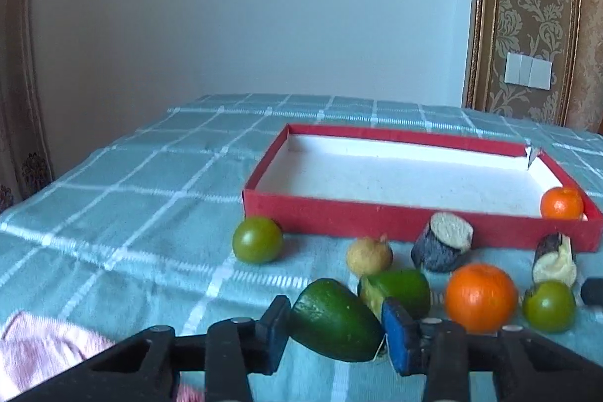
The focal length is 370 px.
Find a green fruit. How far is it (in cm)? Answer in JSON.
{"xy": [330, 321], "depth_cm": 13.2}
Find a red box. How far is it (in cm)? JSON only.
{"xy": [328, 181], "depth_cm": 36.9}
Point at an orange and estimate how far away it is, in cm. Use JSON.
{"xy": [482, 297], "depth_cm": 18.7}
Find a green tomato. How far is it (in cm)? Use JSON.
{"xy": [548, 304], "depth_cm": 18.8}
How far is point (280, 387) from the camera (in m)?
0.17
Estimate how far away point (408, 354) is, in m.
0.10
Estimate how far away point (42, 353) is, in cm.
14.3
